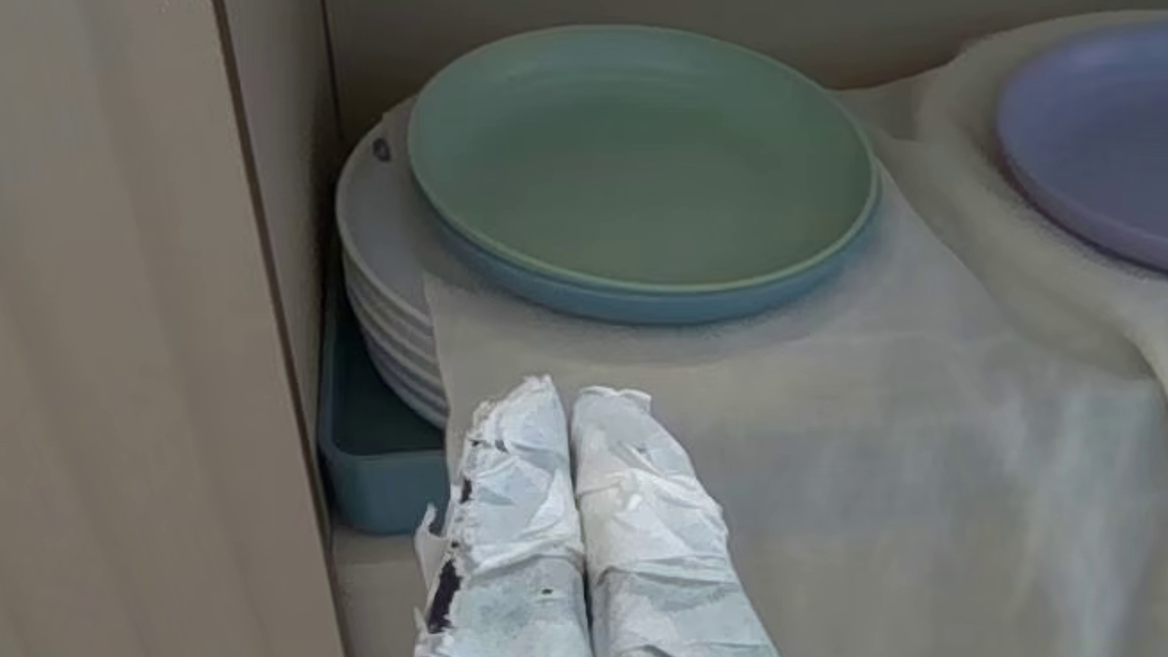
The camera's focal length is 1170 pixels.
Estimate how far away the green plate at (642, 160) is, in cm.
49.0
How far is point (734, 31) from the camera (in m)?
0.66
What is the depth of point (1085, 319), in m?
0.45
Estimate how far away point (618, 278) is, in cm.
44.9
